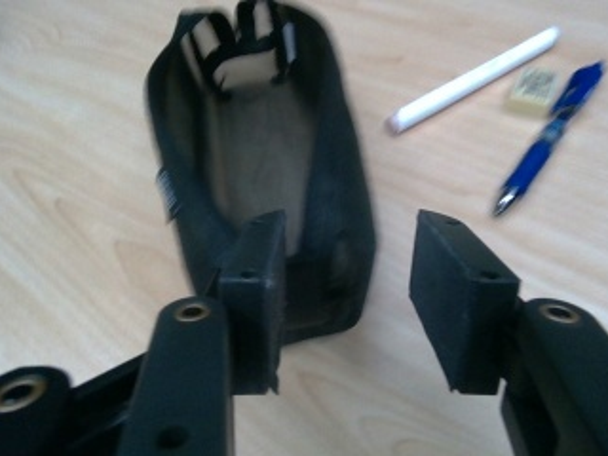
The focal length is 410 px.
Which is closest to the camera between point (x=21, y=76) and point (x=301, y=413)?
point (x=301, y=413)

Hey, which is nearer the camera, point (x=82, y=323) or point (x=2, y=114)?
point (x=82, y=323)

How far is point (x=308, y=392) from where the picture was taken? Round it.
17 cm

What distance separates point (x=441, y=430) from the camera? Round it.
16 cm

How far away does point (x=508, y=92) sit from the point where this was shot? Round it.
27 cm

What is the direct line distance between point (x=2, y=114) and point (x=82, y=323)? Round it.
21 cm

